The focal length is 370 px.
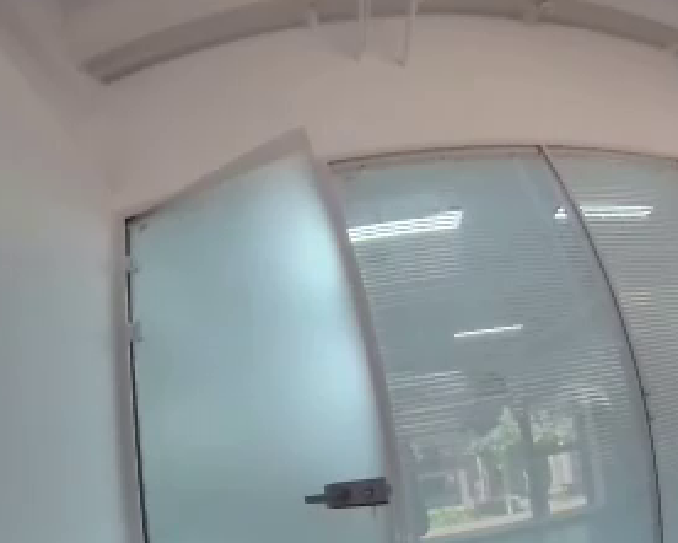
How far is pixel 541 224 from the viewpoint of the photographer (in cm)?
169.8

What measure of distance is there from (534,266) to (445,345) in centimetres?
54.3

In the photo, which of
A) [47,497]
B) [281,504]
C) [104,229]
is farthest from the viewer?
[104,229]

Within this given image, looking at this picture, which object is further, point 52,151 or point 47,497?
point 52,151

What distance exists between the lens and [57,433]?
759mm

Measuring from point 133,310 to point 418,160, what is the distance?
1406mm

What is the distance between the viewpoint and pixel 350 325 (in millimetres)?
1379

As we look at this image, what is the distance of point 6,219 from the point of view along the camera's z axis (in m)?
0.81

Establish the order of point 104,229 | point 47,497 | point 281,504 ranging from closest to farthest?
point 47,497 → point 281,504 → point 104,229

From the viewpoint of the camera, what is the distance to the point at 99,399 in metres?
1.04

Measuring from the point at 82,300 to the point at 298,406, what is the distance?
0.87 metres

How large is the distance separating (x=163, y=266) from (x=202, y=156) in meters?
0.60

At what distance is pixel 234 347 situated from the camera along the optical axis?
1311 mm

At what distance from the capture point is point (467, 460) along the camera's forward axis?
3.967 ft

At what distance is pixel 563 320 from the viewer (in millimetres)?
1492

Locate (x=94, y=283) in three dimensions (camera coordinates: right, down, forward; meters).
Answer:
(-0.918, -0.006, 1.249)

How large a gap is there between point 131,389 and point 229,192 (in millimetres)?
941

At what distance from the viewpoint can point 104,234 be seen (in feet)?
4.78

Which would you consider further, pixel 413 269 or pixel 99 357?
pixel 413 269

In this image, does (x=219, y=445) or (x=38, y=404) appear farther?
(x=219, y=445)

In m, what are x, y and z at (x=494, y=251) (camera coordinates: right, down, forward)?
(0.633, -0.098, 1.605)

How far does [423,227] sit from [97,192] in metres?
1.40

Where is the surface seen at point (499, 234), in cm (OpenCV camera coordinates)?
(66.8, -17.2, 164.8)
